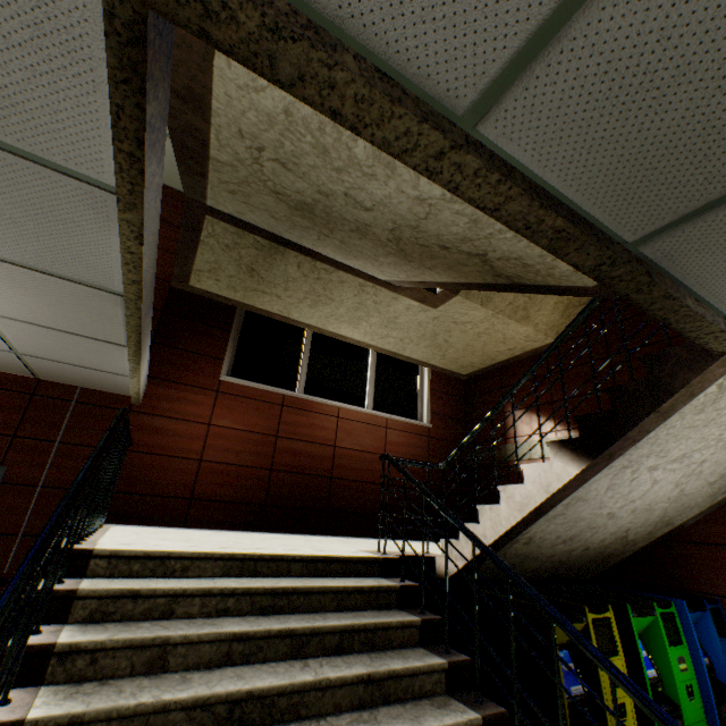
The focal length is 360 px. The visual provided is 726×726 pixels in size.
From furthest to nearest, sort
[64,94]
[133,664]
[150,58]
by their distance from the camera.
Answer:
[133,664] → [64,94] → [150,58]

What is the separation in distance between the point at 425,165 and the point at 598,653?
242 centimetres

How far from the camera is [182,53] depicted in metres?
1.29

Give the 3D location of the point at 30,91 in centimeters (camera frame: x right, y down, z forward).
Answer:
(-110, -90, 120)

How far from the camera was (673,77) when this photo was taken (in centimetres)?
102

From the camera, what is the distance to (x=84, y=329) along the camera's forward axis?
2928 mm

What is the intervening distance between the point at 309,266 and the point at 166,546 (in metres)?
3.45

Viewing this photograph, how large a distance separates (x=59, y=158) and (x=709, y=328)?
324cm

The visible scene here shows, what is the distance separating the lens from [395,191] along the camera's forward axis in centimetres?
183

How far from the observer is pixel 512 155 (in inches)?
50.1

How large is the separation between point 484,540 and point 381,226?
2.95 m

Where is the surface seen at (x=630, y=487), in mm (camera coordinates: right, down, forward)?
(2369, 1101, 3219)

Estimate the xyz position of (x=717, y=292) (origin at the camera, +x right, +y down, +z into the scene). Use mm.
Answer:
(1822, -364, 1866)

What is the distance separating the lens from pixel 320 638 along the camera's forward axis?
2.39 m

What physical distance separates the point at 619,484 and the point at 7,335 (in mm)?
5487

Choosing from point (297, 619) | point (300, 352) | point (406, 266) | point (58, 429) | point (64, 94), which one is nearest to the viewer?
point (64, 94)

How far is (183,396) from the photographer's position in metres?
5.13

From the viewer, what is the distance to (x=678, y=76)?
1016 mm

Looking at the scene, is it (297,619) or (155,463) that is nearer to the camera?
(297,619)

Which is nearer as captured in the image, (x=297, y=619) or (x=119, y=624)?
(x=119, y=624)

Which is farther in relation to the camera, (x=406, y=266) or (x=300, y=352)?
(x=300, y=352)

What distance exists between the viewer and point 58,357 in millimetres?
3613

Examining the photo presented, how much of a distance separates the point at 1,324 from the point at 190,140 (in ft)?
7.72
